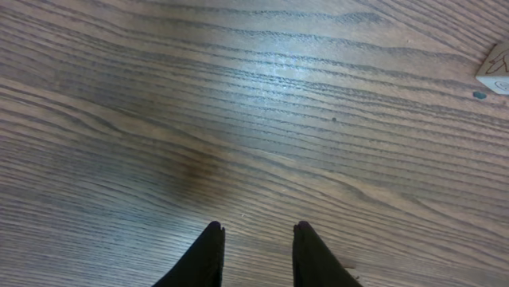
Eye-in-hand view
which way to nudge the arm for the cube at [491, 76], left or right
right

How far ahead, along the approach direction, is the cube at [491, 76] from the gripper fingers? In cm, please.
12.8 cm

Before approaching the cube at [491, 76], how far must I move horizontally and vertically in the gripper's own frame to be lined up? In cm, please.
18.1 cm right and 3.3 cm up

